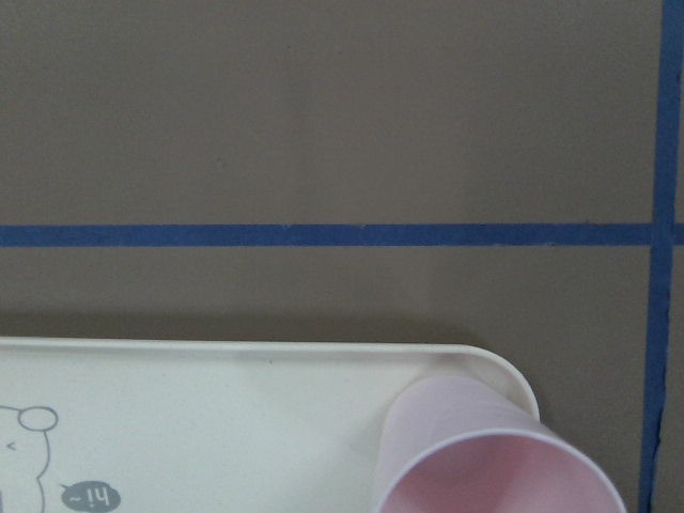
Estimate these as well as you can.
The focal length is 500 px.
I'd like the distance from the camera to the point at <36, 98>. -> around 220 millimetres
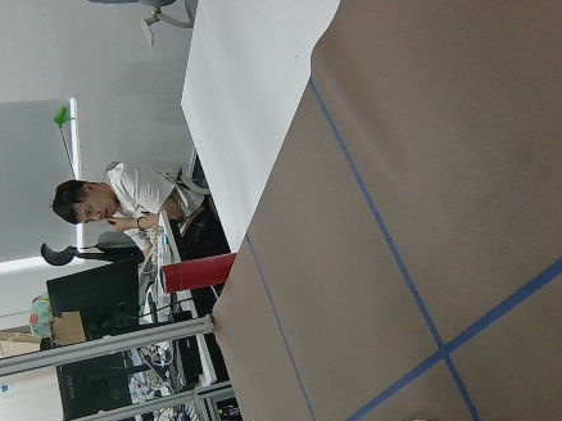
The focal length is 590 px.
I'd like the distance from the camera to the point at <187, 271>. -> around 1291 millimetres
